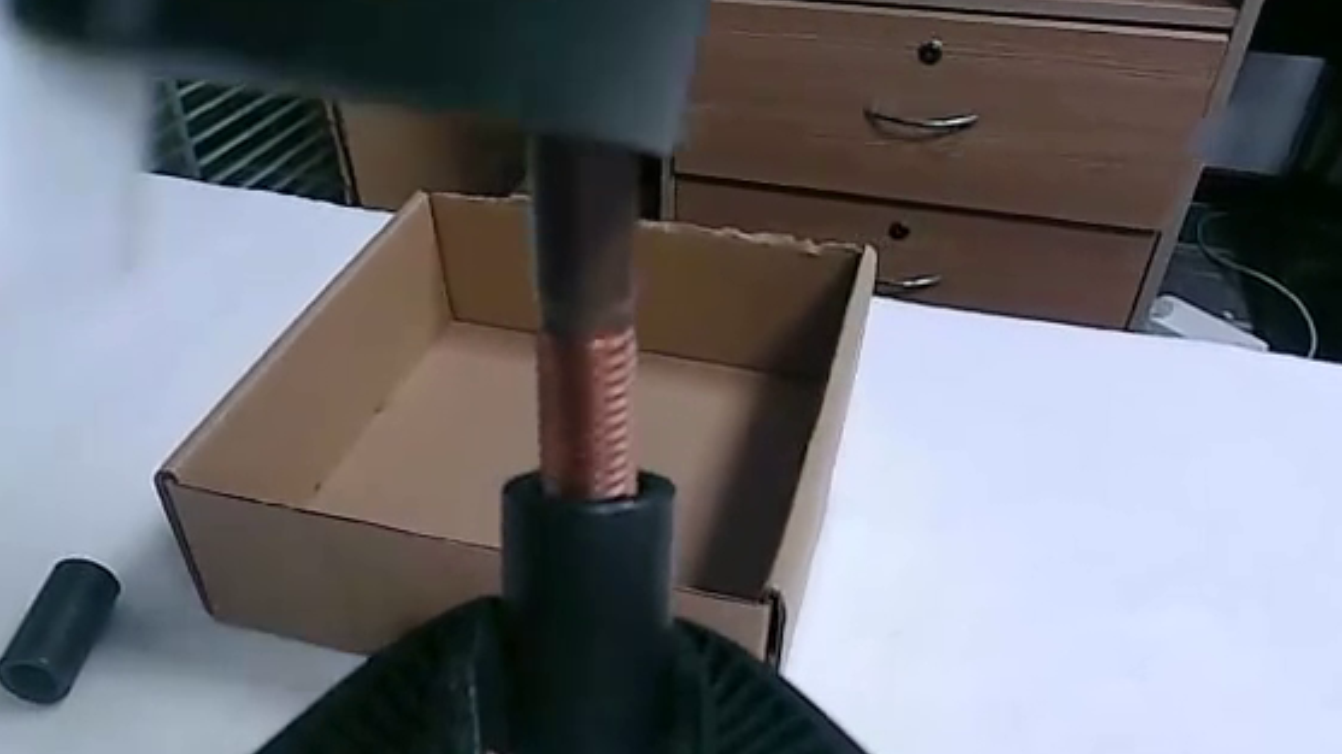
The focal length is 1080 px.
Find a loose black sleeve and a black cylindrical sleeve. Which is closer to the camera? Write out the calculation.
Loose black sleeve: at (56, 632), depth ~ 27.4 cm
Black cylindrical sleeve: at (589, 637), depth ~ 11.5 cm
Compare the depths: 11.5 < 27.4
Answer: black cylindrical sleeve
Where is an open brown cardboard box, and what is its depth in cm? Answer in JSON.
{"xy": [309, 540], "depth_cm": 26.1}
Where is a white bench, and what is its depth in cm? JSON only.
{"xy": [1078, 613], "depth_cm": 30.0}
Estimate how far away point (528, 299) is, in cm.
40.6
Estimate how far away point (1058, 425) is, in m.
0.366
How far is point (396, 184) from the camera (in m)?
1.362
